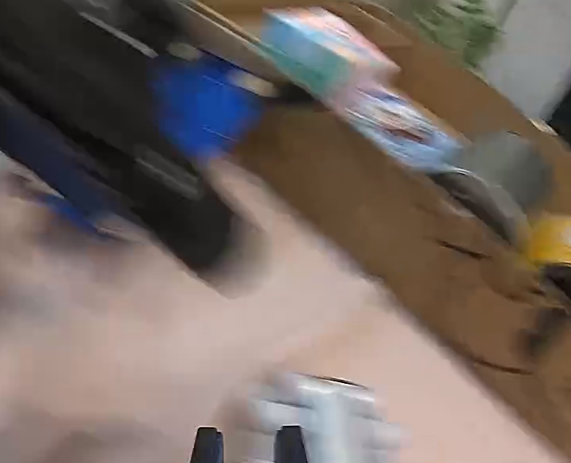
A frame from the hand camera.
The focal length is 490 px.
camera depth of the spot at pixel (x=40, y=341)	212 millimetres
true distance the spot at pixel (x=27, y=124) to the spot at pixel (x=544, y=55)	1219 millimetres
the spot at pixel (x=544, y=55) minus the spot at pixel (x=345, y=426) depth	810 millimetres
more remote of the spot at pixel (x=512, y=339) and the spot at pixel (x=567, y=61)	the spot at pixel (x=567, y=61)
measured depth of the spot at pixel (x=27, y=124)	92 millimetres
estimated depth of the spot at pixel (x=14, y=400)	187 millimetres
